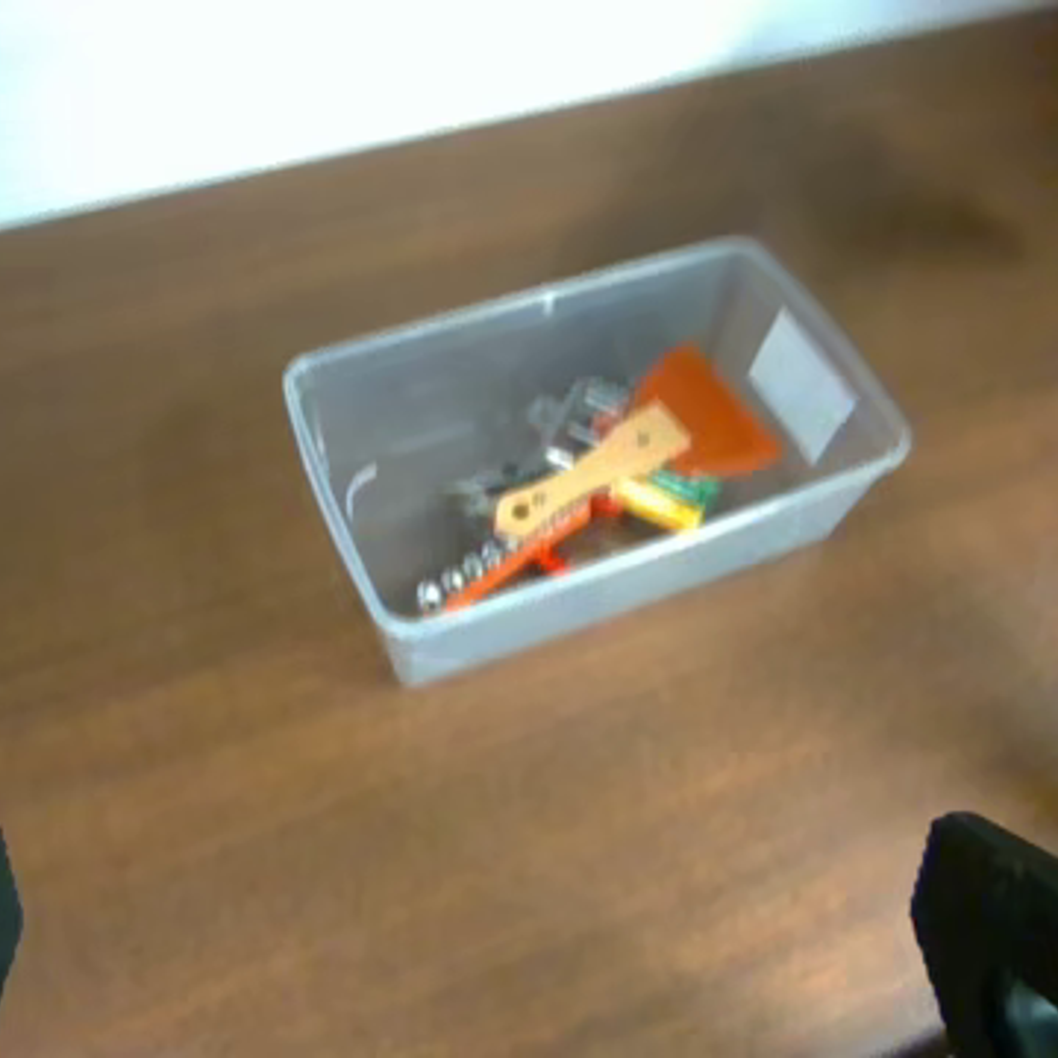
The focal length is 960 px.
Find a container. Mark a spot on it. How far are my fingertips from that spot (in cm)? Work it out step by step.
Where the fingertips would meet: at (463, 869), depth ≈ 9.5 cm
Container: at (407, 398), depth ≈ 58.8 cm
Ahead = object depth − fingertip depth = 58.8 − 9.5 = 49.3 cm
Right of the fingertips ≈ -3.9 cm
Down from the fingertips ≈ -11.6 cm
Total distance = √(ahead² + right² + down²) = √(49.3² + (-3.9)² + (-11.6)²) = 50.8 cm
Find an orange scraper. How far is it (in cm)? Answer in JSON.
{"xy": [689, 430], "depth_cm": 57.5}
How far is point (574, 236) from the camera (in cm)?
74.3
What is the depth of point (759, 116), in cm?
83.4
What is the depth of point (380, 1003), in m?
0.455
